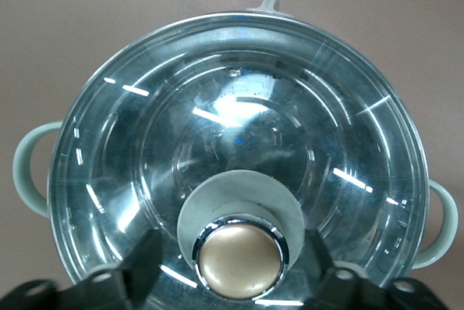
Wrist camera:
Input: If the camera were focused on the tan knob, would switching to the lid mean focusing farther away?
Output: yes
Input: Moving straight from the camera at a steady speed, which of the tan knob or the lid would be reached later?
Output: the lid
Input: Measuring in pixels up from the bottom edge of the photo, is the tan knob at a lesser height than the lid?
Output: yes
